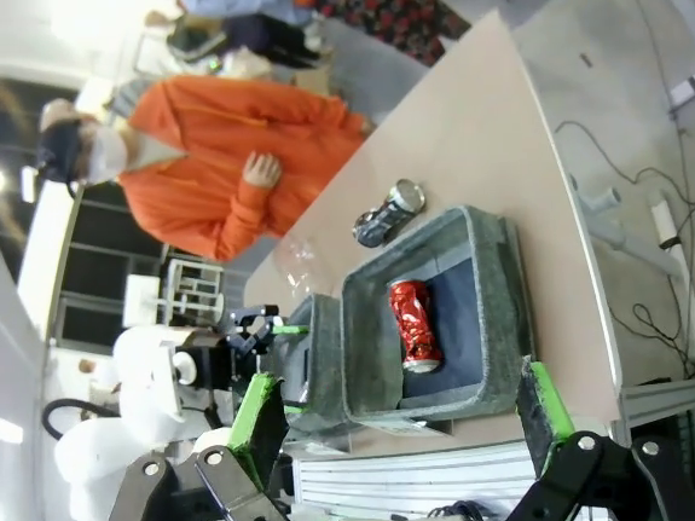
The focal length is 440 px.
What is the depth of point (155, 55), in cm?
473.1
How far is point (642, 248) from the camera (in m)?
0.887
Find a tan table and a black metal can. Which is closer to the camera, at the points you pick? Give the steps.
Tan table: pixel (485, 111), depth ≈ 58.2 cm
Black metal can: pixel (389, 215), depth ≈ 67.3 cm
Compare the depths: 58.2 < 67.3
Answer: tan table
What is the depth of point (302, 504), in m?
1.154
